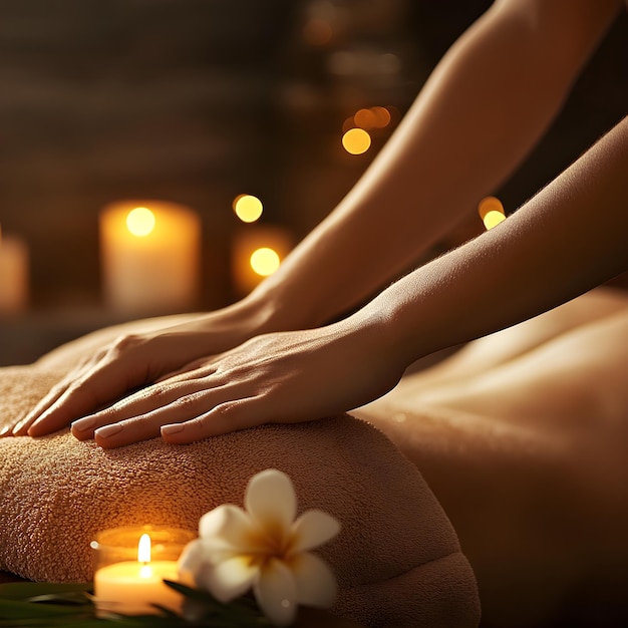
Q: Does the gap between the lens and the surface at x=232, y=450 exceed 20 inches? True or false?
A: True
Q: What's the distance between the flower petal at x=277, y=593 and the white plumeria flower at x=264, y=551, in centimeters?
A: 2.2 centimeters
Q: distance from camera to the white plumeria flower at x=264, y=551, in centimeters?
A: 64.3 centimeters
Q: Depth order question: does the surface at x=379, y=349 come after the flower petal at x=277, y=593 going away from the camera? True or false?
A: True
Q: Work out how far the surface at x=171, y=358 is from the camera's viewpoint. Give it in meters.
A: 0.929 meters
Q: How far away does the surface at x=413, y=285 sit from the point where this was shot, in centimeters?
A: 84.6 centimeters
